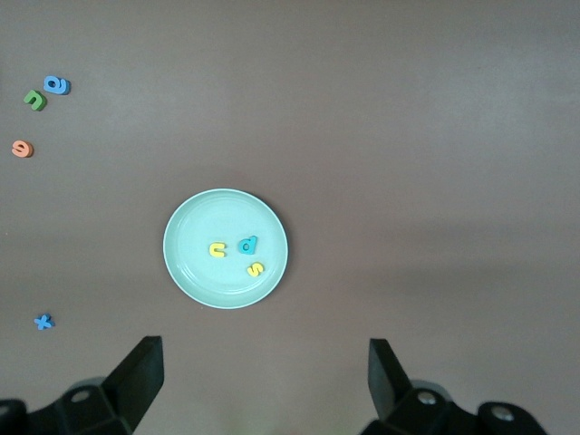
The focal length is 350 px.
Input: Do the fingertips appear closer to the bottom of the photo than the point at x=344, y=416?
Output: No.
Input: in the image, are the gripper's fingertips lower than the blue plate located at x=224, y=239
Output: Yes.
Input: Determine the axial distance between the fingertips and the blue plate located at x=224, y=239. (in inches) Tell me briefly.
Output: Roughly 16.2 inches.
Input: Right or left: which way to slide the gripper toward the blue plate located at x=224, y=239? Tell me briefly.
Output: The blue plate located at x=224, y=239? left.
